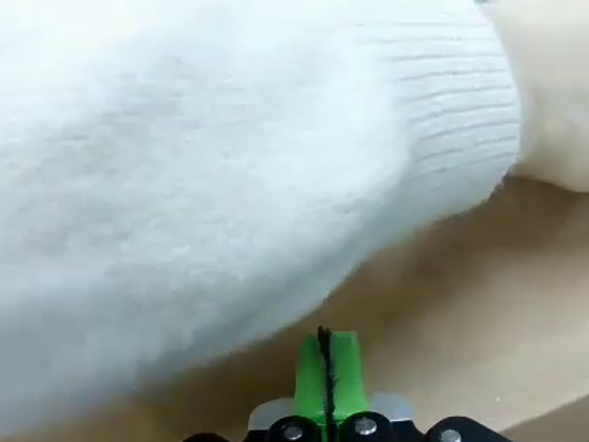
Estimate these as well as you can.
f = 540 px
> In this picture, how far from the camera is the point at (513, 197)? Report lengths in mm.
209 millimetres
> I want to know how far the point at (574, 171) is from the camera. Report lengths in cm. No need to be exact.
16 centimetres
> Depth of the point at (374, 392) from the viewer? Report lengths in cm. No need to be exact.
16 centimetres
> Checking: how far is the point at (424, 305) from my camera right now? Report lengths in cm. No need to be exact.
18 centimetres
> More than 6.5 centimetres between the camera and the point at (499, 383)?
yes
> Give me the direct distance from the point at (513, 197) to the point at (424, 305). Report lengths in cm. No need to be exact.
7 centimetres
